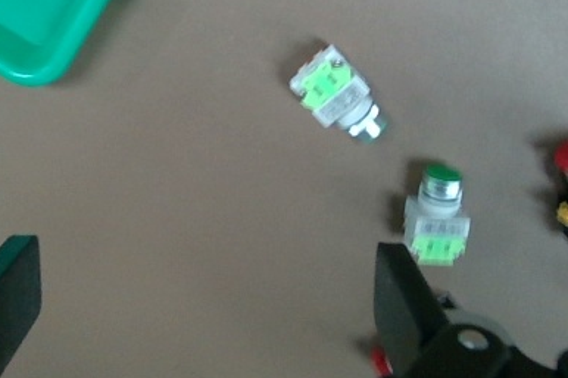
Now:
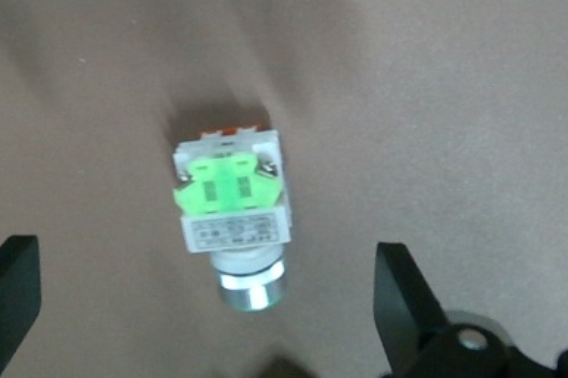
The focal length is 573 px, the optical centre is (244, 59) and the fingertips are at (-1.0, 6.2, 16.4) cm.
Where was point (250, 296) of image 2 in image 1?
[368, 131]
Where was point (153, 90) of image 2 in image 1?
[260, 65]
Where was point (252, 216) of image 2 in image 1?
[345, 90]
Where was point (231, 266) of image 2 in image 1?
[351, 121]
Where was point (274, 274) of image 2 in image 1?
[374, 111]
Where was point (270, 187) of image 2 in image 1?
[344, 71]
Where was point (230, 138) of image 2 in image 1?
[312, 62]
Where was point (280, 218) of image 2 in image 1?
[358, 82]
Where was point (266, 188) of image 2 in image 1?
[342, 72]
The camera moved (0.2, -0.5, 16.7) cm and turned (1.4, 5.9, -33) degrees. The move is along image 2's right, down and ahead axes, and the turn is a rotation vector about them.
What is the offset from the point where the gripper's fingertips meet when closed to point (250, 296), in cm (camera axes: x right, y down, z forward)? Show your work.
In image 1: (368, 131)
Lens distortion: small
Corrected for the turn = (368, 131) rotated by (-1.4, -5.9, 33) degrees = (249, 183)
Disparity in y = 183 - 296 = -113 px
Pixels from centre = 183 - 59 = 124 px
Depth = (focal length * move down - pixels from centre * move ahead) / disparity = (573 * (-0.5) - 124 * 16.7) / (-113) = (-286.5 - 2070.8) / (-113) = -2357.3 / (-113) = 20.9 cm
Right of the camera = (x - centre x) * depth / focal length = (250 - 244) * 20.9 / 573 = 0.2 cm
Down from the camera = (y - centre y) * depth / focal length = (296 - 59) * 20.9 / 573 = 8.6 cm
From the fingertips = (right, down, depth) - fingertips = (0.2, 8.6, 20.9) - (-1.0, 6.2, 16.4) = (1.2, 2.4, 4.5) cm
Between the fingers? no
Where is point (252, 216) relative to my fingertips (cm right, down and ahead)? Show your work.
In image 1: (345, 90)
Lens distortion: small
Corrected for the turn = (345, 90) rotated by (-1.4, -5.9, 33) degrees = (252, 136)
Disparity in y = 136 - 216 = -80 px
Pixels from centre = 136 - 59 = 77 px
Depth = (focal length * move down - pixels from centre * move ahead) / disparity = (573 * (-0.5) - 77 * 16.7) / (-80) = (-286.5 - 1285.9) / (-80) = -1572.4 / (-80) = 19.7 cm
Right of the camera = (x - centre x) * depth / focal length = (252 - 244) * 19.7 / 573 = 0.3 cm
Down from the camera = (y - centre y) * depth / focal length = (216 - 59) * 19.7 / 573 = 5.4 cm
From the fingertips = (right, down, depth) - fingertips = (0.3, 5.4, 19.7) - (-1.0, 6.2, 16.4) = (1.3, -0.8, 3.3) cm
Between the fingers? no
